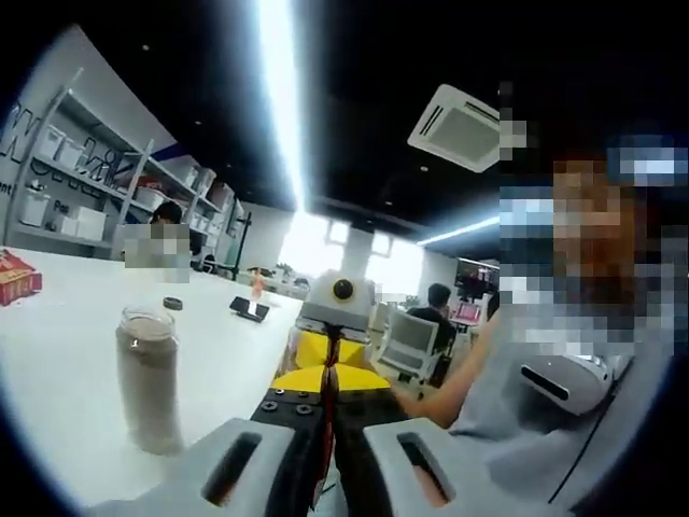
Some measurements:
which is nearer, the surface at (360, 242) or the surface at (280, 183)
surface at (280, 183)
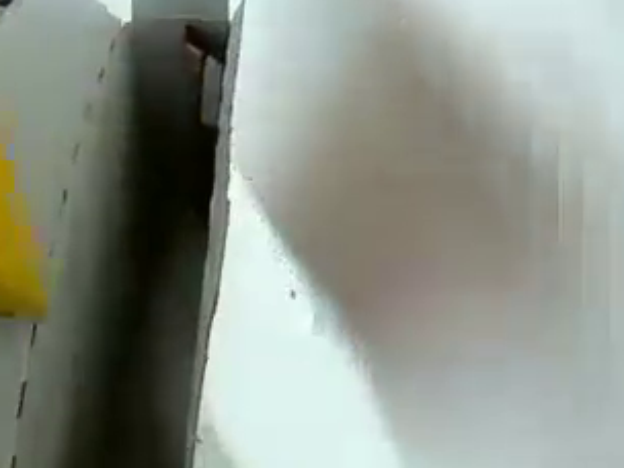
which is nearer, the surface at (417, 7) or the surface at (391, 271)
surface at (417, 7)
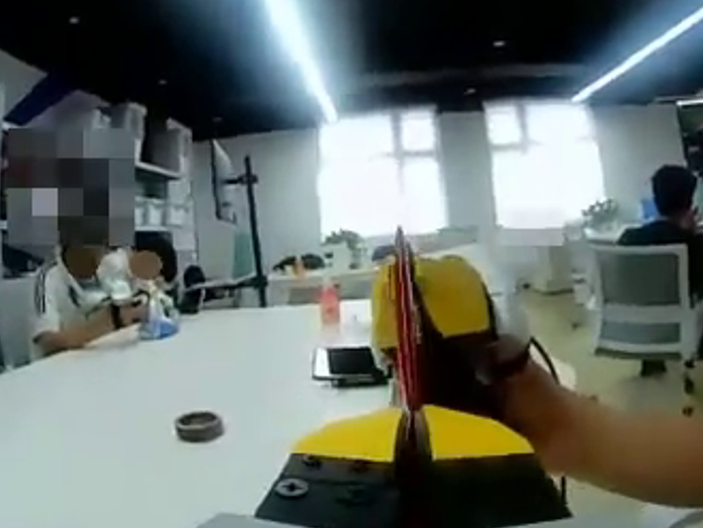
which is nearer, the phone seen at (347, 364) or the surface at (69, 300)
phone seen at (347, 364)
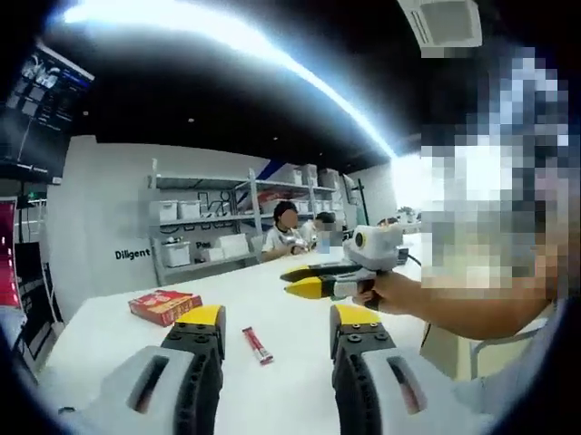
which is nearer, the flat red box seen at (164, 305) or the coffee pouch seen at (257, 345)
coffee pouch
